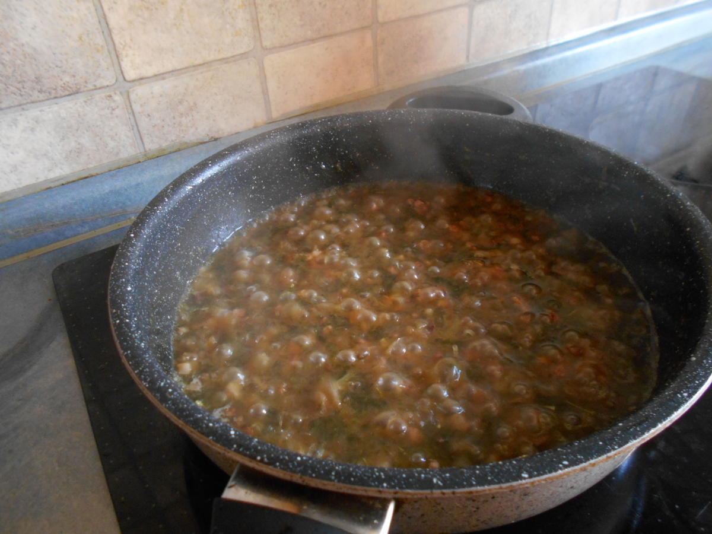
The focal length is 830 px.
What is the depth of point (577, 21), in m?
0.78
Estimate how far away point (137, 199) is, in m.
0.60
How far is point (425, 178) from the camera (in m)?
0.64
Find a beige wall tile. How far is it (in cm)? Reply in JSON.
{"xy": [199, 104], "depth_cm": 59.9}
